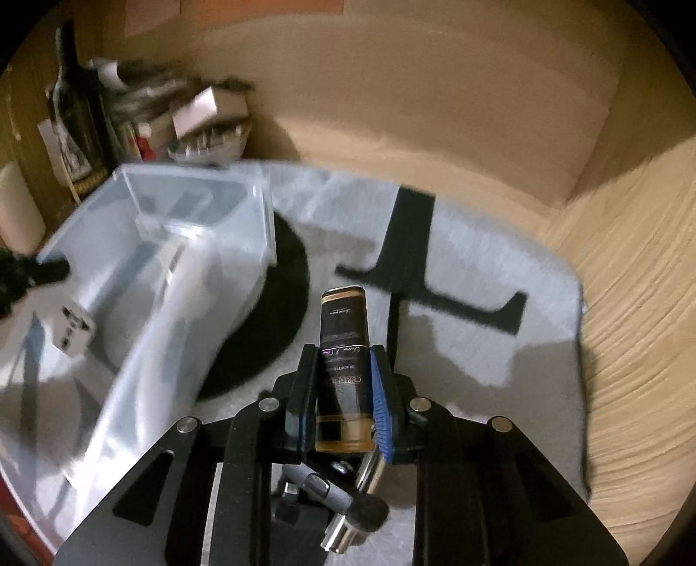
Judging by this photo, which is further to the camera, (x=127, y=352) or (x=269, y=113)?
(x=269, y=113)

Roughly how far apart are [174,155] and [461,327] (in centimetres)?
35.9

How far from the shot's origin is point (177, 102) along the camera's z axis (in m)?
0.209

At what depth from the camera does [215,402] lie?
0.141 m

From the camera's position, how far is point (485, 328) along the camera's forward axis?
189mm

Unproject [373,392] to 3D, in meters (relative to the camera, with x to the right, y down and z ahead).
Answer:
(0.013, 0.041, 0.099)

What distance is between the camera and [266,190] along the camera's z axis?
155mm

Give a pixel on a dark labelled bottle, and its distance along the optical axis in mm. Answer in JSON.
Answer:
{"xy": [343, 321], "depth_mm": 121}

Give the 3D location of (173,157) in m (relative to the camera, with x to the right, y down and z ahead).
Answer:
(-0.207, -0.161, 0.256)

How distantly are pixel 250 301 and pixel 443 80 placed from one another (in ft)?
0.947

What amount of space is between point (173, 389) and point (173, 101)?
300 mm

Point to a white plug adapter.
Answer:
(74, 331)

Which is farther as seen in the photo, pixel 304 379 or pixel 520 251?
pixel 520 251

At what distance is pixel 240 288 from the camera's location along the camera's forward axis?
190mm

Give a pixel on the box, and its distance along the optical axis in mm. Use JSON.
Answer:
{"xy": [261, 209], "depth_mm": 163}

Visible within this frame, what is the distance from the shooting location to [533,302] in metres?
0.204

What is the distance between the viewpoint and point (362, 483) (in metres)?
0.120

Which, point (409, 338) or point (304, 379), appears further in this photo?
point (409, 338)

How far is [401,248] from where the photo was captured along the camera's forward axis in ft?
0.759

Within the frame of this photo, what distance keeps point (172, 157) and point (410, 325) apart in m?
0.327
